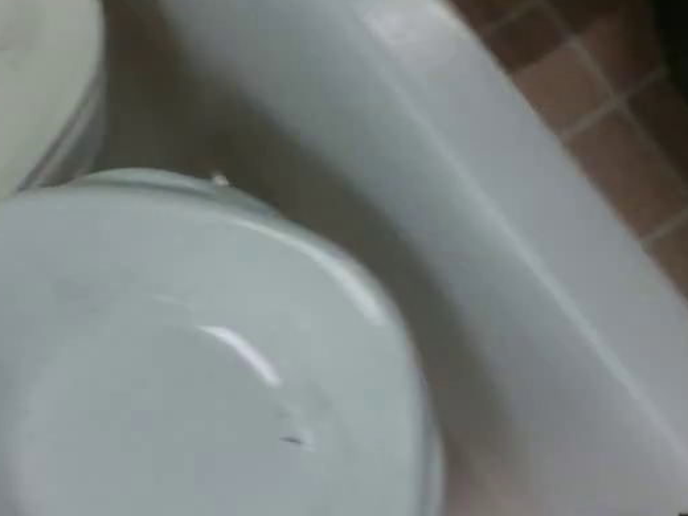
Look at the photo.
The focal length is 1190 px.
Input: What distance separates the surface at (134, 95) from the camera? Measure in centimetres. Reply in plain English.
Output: The z-distance from the camera to the surface at (134, 95) is 36 cm.
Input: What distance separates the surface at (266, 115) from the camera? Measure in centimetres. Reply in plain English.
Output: The z-distance from the camera to the surface at (266, 115) is 31 cm.
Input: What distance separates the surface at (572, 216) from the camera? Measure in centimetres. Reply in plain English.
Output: The z-distance from the camera to the surface at (572, 216) is 22 cm.
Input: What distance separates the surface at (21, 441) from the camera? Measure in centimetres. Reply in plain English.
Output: The z-distance from the camera to the surface at (21, 441) is 29 cm.
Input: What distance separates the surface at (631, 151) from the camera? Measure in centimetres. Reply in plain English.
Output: The z-distance from the camera to the surface at (631, 151) is 37 cm.
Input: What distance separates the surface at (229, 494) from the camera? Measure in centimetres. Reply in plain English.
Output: The z-distance from the camera to the surface at (229, 494) is 29 cm.
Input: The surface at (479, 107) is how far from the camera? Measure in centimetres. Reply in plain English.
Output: The camera depth at the surface at (479, 107) is 22 cm.
